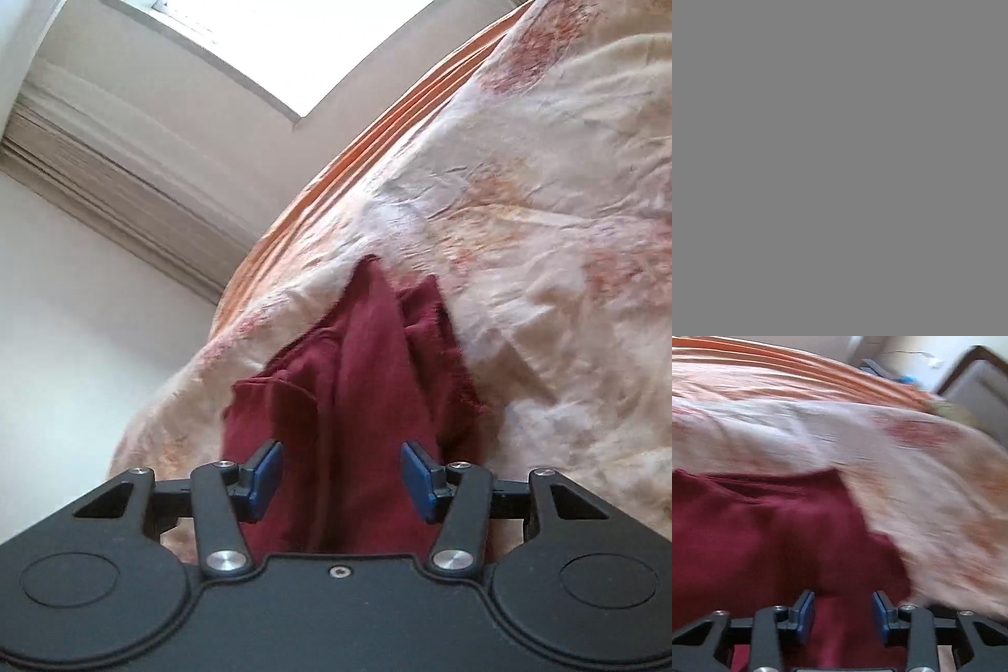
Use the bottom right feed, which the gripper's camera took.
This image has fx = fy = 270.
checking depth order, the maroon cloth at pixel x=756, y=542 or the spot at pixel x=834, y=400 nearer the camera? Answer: The maroon cloth at pixel x=756, y=542
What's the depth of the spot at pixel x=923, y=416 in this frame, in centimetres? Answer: 62.5 cm
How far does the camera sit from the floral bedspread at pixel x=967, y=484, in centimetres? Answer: 54.0 cm
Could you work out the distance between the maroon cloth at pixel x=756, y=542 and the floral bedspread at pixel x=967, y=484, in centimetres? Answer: 48.2 cm
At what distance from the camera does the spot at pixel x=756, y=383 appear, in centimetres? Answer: 71.5 cm
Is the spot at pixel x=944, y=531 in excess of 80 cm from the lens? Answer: No
